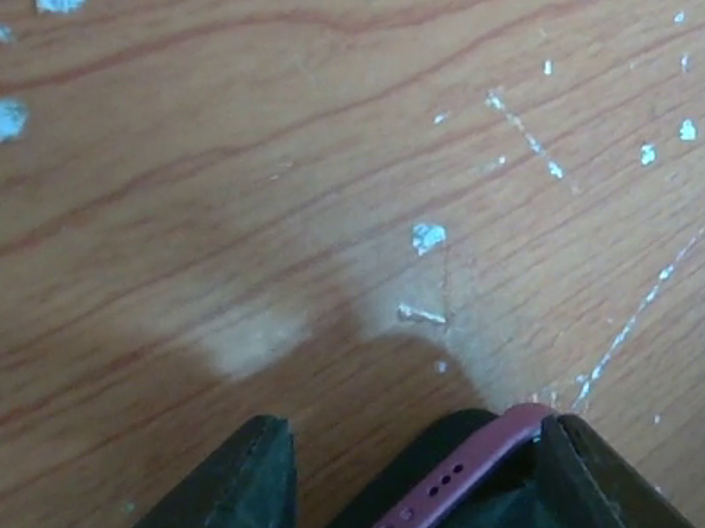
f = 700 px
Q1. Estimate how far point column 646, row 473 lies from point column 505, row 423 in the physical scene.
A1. 5.4 centimeters

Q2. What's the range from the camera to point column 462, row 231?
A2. 11.2 centimeters

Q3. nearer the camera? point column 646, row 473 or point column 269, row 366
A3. Point column 269, row 366

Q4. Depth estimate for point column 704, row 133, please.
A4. 13.6 centimeters

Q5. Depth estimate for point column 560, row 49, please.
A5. 11.4 centimeters

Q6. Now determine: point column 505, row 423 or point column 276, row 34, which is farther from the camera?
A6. Point column 505, row 423

